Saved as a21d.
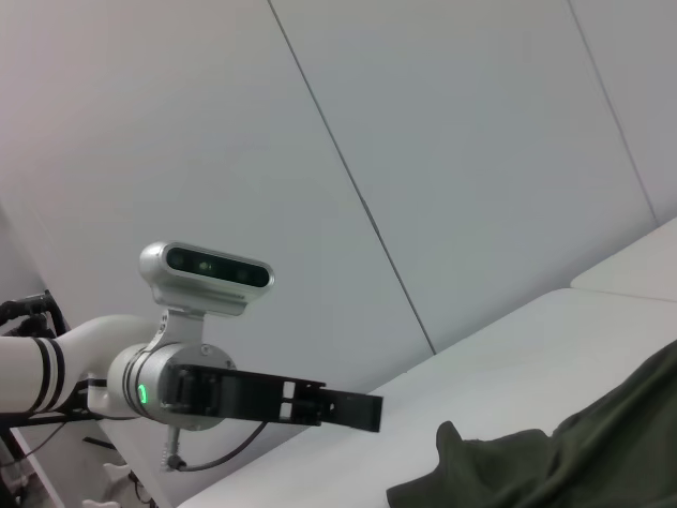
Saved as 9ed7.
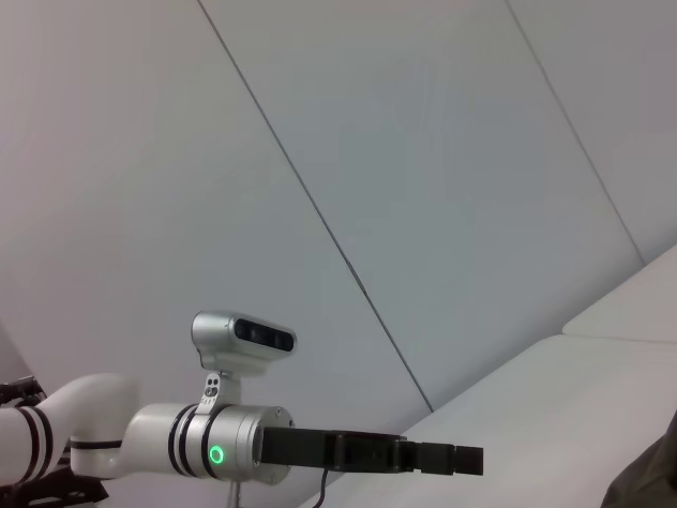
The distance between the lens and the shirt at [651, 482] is 434 mm.
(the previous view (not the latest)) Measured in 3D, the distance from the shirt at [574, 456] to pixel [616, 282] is 394 mm.
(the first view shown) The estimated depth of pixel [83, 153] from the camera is 790 mm.
